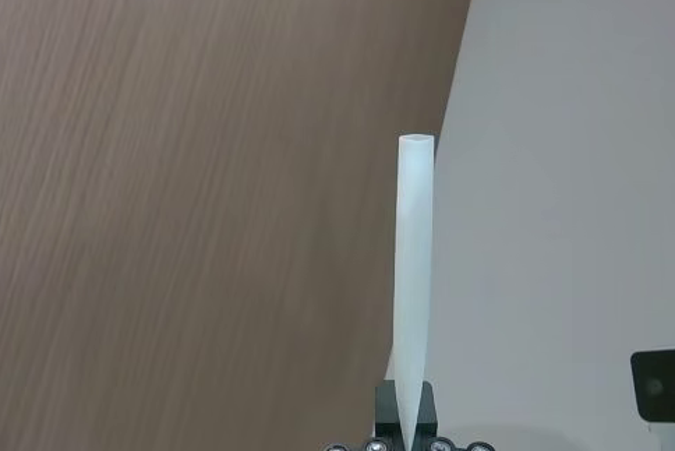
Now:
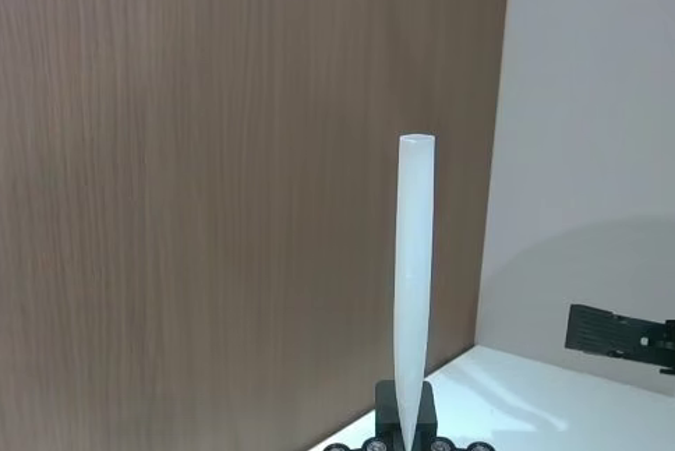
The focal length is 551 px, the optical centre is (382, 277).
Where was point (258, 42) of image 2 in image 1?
[199, 221]
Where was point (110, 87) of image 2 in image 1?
[53, 239]
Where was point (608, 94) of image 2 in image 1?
[497, 311]
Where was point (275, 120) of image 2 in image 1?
[198, 290]
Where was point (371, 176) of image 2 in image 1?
[277, 352]
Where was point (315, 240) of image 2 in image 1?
[210, 407]
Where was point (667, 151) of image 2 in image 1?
[542, 369]
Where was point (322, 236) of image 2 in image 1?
[218, 404]
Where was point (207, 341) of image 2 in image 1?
out of view
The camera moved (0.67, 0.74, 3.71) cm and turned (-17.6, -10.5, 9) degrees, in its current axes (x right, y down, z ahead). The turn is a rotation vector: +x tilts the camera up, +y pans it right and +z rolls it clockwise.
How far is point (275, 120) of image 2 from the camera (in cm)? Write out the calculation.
In image 1: (198, 290)
Lens distortion: small
Without the rotation = (198, 290) rotated by (17.6, 10.5, -9) degrees = (292, 141)
Parallax in y = 141 − 120 = 21 px
Pixels from centre = 141 − 277 = -136 px
Depth = (focal length × move down − pixels from centre × move ahead) ÷ parallax = (551 × 0.74 − (-136) × 3.71) ÷ 21 = (407.74 − (-504.56)) ÷ 21 = 912.3 ÷ 21 = 43.4 cm
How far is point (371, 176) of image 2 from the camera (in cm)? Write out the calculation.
In image 1: (277, 352)
Lens distortion: small
Without the rotation = (277, 352) rotated by (17.6, 10.5, -9) degrees = (379, 189)
Parallax in y = 189 − 176 = 13 px
Pixels from centre = 189 − 277 = -88 px
Depth = (focal length × move down − pixels from centre × move ahead) ÷ parallax = (551 × 0.74 − (-88) × 3.71) ÷ 13 = (407.74 − (-326.48)) ÷ 13 = 734.22 ÷ 13 = 56.5 cm
